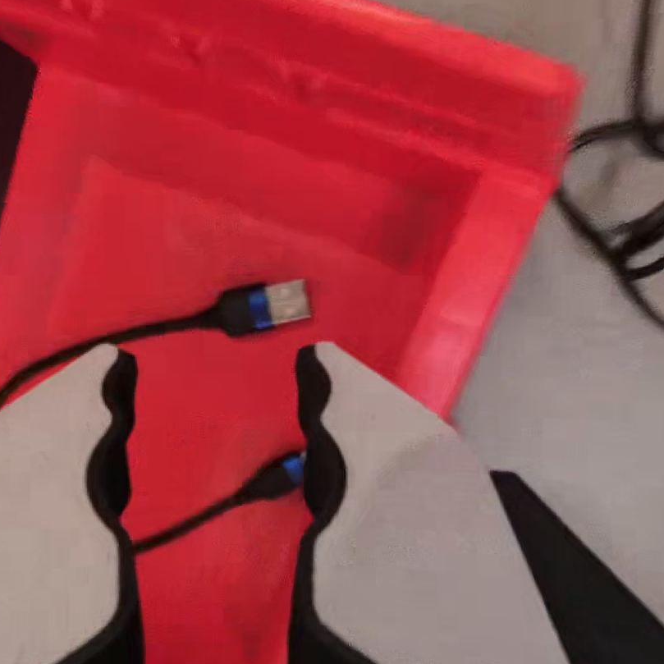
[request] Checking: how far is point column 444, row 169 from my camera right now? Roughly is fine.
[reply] 7 inches
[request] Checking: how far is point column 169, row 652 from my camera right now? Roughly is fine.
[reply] 9 inches
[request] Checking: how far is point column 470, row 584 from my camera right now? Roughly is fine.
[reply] 3 inches
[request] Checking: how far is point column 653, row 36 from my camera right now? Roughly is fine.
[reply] 8 inches
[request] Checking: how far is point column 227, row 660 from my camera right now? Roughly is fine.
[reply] 9 inches
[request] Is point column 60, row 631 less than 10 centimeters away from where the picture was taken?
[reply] yes
